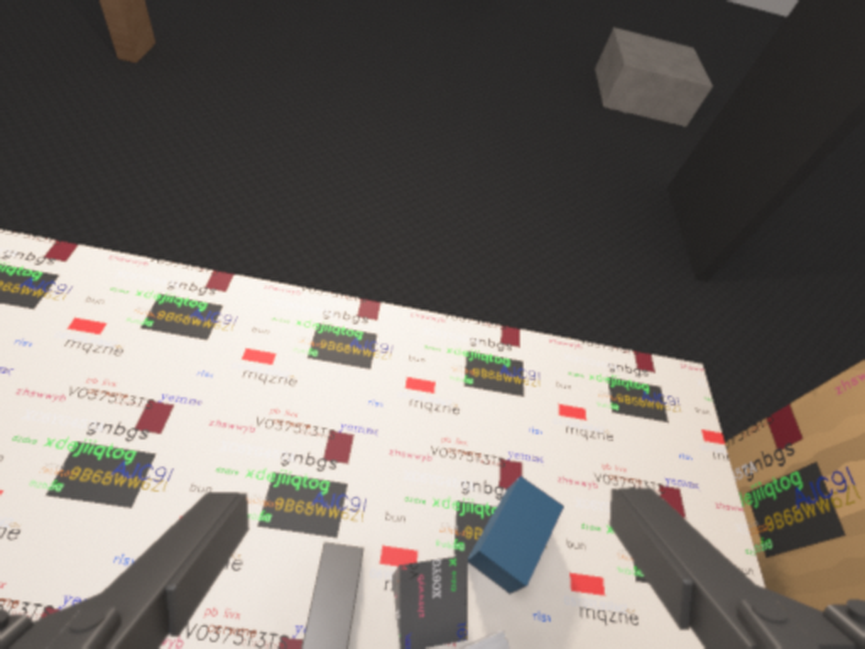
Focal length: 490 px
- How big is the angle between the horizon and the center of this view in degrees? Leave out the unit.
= 52
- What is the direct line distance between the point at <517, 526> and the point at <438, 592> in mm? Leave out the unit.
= 77
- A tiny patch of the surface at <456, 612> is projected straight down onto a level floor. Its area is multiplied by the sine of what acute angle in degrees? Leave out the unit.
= 50
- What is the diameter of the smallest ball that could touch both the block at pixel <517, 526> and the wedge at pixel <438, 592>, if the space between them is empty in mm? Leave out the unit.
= 10
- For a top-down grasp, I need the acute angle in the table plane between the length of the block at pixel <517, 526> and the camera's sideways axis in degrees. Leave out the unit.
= 57
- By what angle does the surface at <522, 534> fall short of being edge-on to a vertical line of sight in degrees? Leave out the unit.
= 90
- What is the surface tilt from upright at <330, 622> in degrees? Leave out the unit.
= 90
